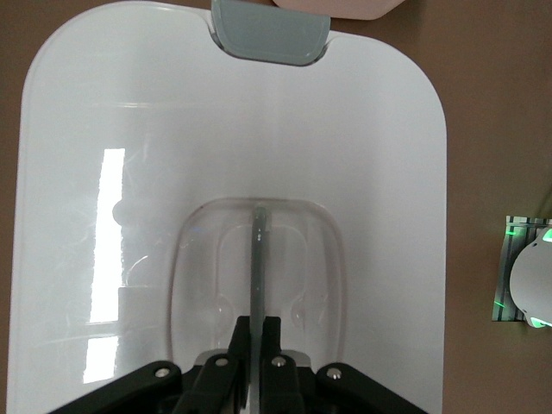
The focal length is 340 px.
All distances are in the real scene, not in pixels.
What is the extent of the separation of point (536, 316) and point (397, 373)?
55.6cm

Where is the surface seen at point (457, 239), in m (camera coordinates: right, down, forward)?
(0.303, 0.049, 0.564)

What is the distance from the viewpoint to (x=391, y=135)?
19.9 cm

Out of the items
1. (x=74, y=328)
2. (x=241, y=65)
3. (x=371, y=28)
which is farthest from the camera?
(x=371, y=28)

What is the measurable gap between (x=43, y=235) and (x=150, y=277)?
0.06m

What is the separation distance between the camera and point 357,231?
204mm

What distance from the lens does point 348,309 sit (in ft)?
0.66

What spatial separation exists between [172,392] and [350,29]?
1.668 ft

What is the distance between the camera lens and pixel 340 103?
0.20 meters

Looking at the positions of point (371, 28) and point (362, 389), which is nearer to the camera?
point (362, 389)

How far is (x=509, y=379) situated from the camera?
62.1cm

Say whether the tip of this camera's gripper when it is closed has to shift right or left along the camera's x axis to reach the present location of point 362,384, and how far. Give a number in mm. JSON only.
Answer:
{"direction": "right", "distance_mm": 36}

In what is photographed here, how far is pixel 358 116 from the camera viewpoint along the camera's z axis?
0.20 m

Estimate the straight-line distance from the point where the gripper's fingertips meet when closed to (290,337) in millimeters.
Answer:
35

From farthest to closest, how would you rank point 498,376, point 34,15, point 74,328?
point 498,376 → point 34,15 → point 74,328

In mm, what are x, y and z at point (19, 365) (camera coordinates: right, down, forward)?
(-119, 71, 152)

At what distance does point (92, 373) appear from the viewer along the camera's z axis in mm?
164

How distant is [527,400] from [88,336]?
0.80 metres

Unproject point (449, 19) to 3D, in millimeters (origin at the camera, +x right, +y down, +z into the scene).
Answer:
(268, -300, 518)

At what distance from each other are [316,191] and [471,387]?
2.015 feet

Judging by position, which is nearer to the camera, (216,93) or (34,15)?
(216,93)

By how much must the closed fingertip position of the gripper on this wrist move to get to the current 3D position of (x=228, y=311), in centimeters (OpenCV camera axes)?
(-1.8, -0.5, 2.4)

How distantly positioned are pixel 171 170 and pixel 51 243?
0.07m

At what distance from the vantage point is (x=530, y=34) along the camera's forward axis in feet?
1.83

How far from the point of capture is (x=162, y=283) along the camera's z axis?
7.15 inches

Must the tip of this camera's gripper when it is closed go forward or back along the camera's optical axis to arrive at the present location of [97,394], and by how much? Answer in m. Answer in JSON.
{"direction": "back", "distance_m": 0.066}

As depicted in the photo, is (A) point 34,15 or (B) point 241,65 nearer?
(B) point 241,65
